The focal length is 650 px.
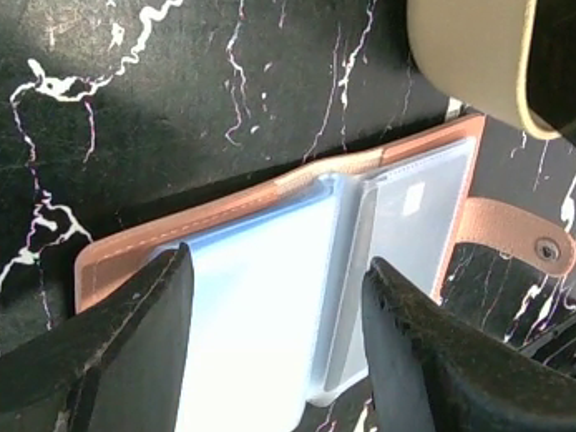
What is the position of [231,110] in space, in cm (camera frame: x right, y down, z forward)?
(-1.4, -2.6, 15.9)

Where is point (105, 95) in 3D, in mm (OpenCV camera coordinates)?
(-38, -25, 134)

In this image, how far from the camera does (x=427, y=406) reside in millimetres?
81

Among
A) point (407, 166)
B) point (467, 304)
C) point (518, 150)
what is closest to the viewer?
point (407, 166)

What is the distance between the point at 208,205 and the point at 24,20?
2.50 inches

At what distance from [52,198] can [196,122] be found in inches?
1.48

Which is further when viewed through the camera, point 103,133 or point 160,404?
point 103,133

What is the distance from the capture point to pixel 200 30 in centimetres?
14.2

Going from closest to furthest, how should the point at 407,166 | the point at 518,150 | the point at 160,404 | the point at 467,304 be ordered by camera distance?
the point at 160,404, the point at 407,166, the point at 518,150, the point at 467,304

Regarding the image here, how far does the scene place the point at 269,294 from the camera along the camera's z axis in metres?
0.18

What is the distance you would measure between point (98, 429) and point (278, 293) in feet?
0.36

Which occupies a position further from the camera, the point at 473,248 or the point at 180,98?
the point at 473,248

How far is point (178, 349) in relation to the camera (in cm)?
13.3

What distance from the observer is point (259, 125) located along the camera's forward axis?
0.17 meters

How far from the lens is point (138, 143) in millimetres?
145

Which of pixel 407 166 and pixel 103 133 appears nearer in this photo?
pixel 103 133

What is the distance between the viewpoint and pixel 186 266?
14.2cm

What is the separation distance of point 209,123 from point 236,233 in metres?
0.03

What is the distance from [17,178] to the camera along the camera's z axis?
0.424 feet

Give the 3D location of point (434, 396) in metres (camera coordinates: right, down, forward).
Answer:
(0.017, 0.021, 0.078)

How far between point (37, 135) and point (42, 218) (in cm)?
1.9

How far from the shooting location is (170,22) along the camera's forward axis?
136mm

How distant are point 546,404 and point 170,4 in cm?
10.5
